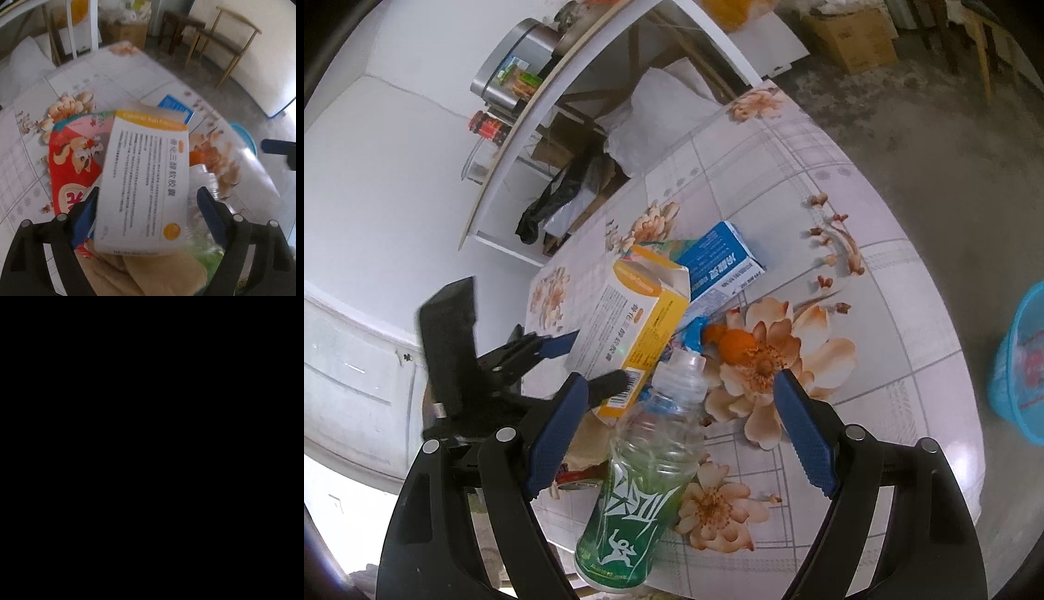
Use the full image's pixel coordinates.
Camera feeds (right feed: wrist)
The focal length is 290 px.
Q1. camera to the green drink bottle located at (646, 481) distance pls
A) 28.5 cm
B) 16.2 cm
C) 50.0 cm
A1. B) 16.2 cm

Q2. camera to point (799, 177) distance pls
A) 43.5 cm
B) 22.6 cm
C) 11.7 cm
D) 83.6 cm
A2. B) 22.6 cm

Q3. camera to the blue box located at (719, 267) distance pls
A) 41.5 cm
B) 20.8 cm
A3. B) 20.8 cm

